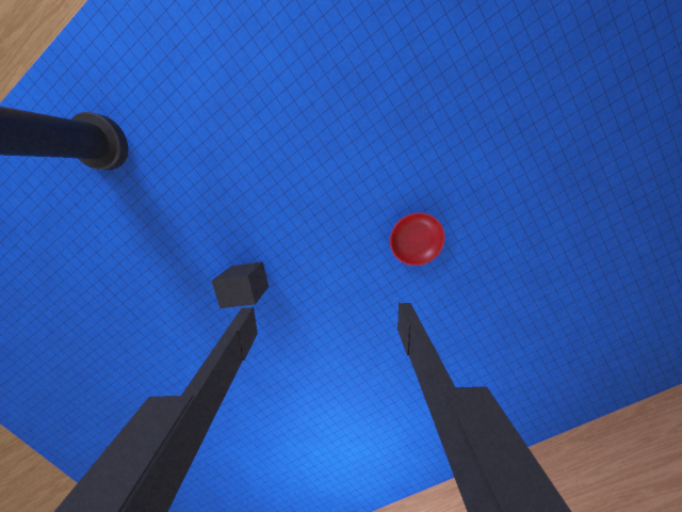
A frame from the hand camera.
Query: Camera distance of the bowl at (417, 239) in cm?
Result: roughly 48.2 centimeters
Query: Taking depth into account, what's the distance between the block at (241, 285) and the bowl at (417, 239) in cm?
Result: roughly 31.9 centimeters
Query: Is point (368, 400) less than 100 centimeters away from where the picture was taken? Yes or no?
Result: yes
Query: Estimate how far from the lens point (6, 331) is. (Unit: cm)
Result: roughly 58.5 centimeters
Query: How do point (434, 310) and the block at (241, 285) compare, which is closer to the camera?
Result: the block at (241, 285)
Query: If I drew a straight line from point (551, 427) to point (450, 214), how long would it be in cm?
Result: roughly 55.4 centimeters
